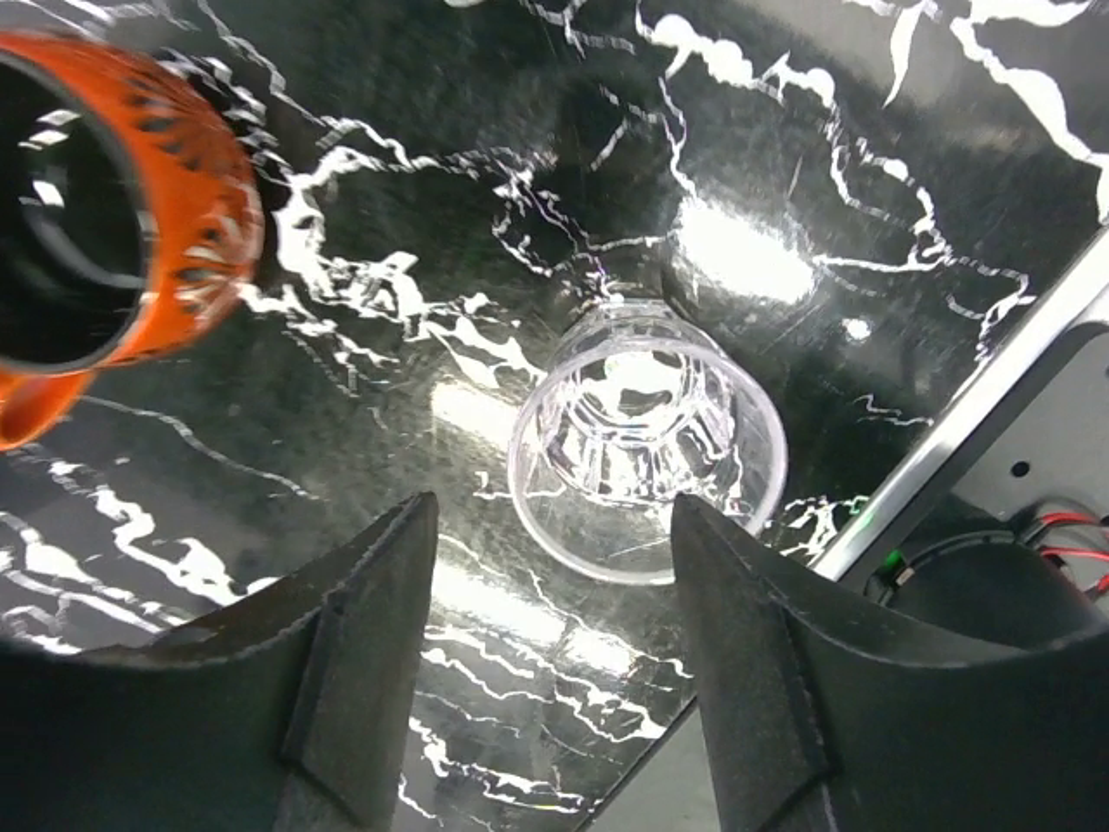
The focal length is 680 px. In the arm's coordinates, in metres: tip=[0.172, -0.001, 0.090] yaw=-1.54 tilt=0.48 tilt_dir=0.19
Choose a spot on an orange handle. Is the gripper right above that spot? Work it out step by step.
Orange handle: pixel (32, 399)
Where the gripper would land: (576, 385)
Offset right in the picture ≈ -0.149 m
Offset up in the picture ≈ 0.011 m (measured in the arm's xy plane; from this camera angle, the point appears below the landing spot)
Picture right, in the arm's axes = (cos(yaw), sin(yaw)) = (cos(-1.54), sin(-1.54)) = (0.031, -1.000)
Picture up, in the arm's axes = (-sin(yaw), cos(yaw)) = (1.000, 0.031)
Move = offset right × picture right + offset up × picture up = -0.149 × (0.031, -1.000) + 0.011 × (1.000, 0.031) = (0.006, 0.149) m
Target = tip + move = (0.172, -0.001) + (0.006, 0.149) = (0.178, 0.148) m
Distance to move = √(0.006² + 0.149²) = 0.149 m
Lined up (within 0.02 m)? 0.149 ≥ 0.02, so no
